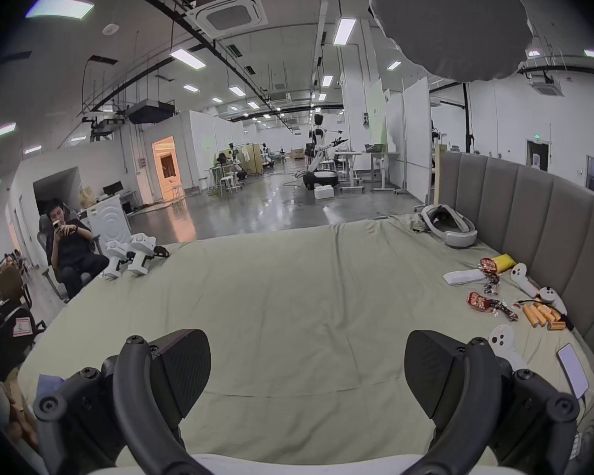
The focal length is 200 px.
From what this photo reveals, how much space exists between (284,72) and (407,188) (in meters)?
6.245

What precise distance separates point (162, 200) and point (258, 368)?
7599 millimetres

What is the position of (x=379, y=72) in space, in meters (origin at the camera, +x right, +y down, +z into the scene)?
(2.640, -5.513, 4.826)

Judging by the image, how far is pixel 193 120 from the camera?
5.679 meters

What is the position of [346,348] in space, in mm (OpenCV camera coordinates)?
(99, 225, 362)

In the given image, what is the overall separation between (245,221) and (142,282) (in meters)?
2.288

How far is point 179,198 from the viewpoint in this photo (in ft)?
19.503

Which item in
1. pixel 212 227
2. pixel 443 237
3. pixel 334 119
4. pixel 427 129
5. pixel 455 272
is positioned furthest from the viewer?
pixel 334 119

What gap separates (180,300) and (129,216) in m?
7.037

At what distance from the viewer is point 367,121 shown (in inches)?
191.88

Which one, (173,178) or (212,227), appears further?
(173,178)

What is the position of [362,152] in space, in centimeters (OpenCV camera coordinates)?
(121.9, -161.0, 344.0)

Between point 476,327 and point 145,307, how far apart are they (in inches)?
37.52

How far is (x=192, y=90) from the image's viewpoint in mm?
5245

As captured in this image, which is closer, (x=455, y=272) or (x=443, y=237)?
(x=455, y=272)

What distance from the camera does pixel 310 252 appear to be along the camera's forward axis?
2.458ft

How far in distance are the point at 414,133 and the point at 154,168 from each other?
7.766 metres

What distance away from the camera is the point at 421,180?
2.404m

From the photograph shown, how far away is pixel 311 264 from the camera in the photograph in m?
0.672

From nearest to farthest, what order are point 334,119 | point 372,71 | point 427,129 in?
1. point 427,129
2. point 372,71
3. point 334,119

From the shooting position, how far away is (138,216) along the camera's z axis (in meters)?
4.930

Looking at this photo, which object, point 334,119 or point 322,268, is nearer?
point 322,268

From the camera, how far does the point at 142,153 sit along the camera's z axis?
560.2cm
